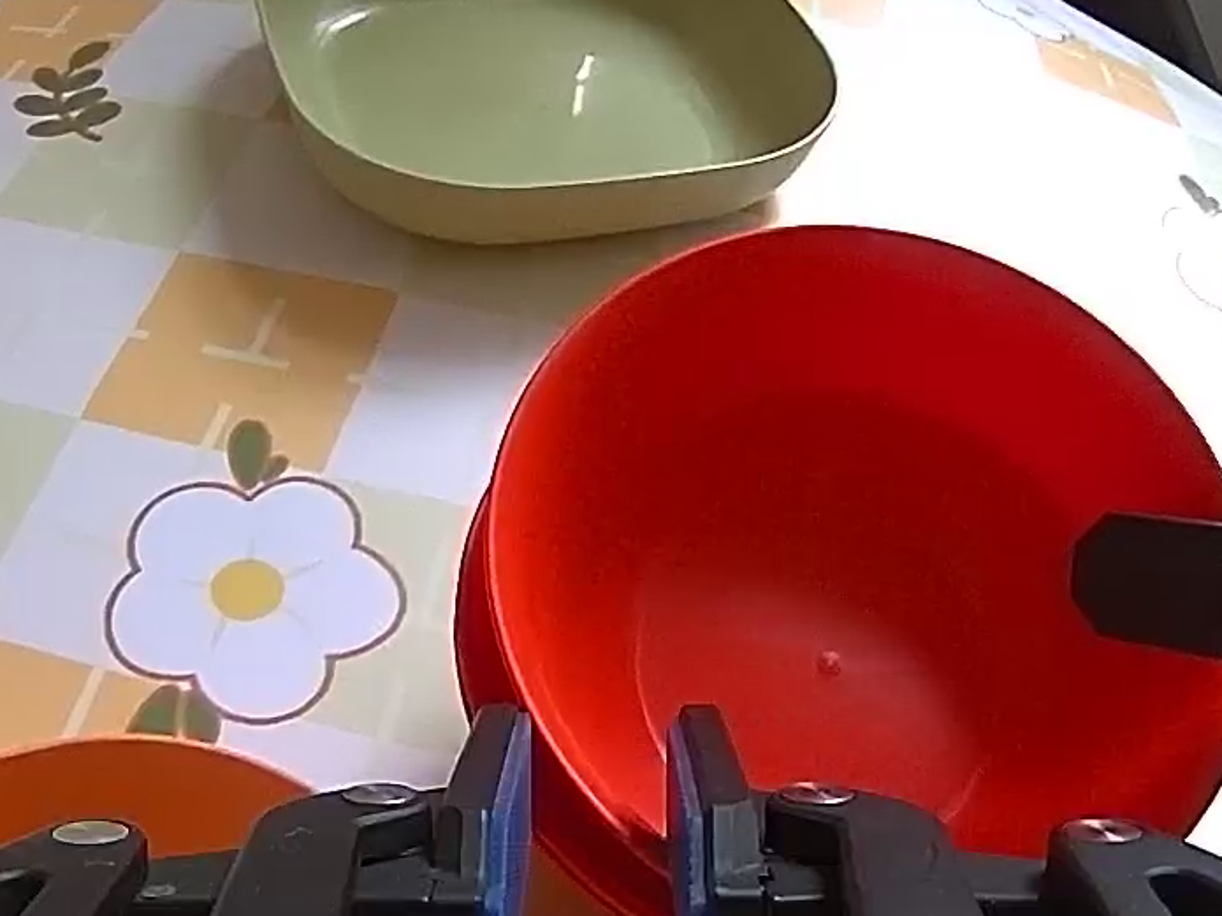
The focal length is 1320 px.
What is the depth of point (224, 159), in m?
0.338
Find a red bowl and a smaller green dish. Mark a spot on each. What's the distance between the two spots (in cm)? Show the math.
Red bowl: pixel (806, 477), depth ~ 22.2 cm
Smaller green dish: pixel (512, 64), depth ~ 37.9 cm
Difference in the image plane ~ 12.9 cm
Depth difference = 37.9 - 22.2 = 15.7 cm
Total distance = sqrt(difference in the image plane**2 + depth difference**2) = sqrt(12.9**2 + 15.7**2) = 20.3 cm
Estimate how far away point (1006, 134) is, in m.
0.398
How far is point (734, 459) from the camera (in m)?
0.219
